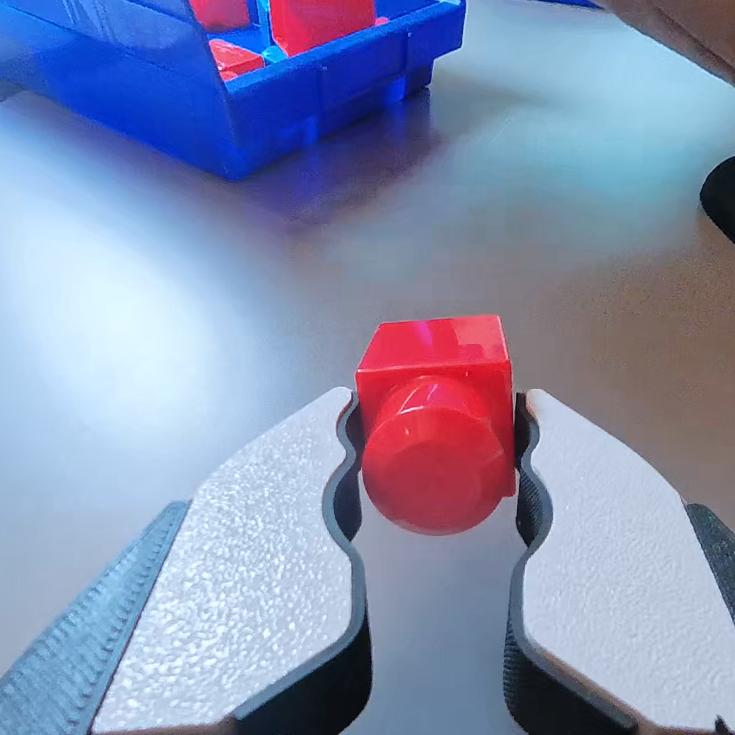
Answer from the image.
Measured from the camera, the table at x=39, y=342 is 0.254 m away.
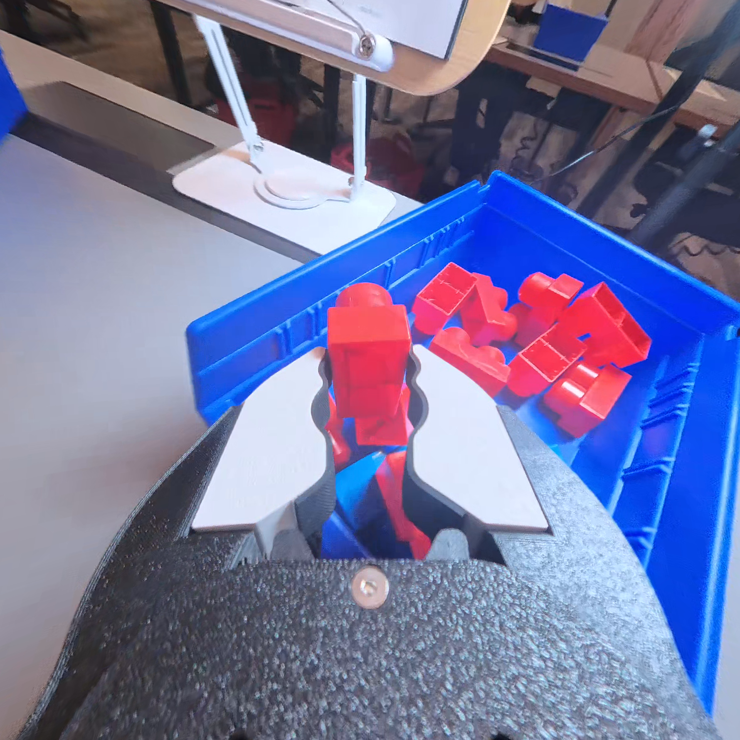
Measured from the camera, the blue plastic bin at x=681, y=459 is 0.162 m away.
